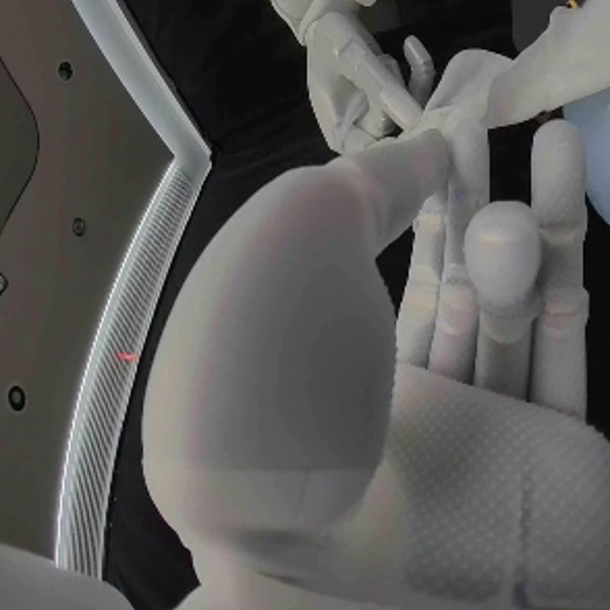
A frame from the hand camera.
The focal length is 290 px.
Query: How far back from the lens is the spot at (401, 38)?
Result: That's 32.8 inches.
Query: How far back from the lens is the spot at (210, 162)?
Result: That's 64.6 inches.
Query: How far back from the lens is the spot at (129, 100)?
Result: That's 45.1 inches.
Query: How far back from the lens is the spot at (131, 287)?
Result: That's 52.2 inches.
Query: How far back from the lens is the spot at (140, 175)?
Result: That's 50.7 inches.
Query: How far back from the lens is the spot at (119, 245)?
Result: That's 49.3 inches.
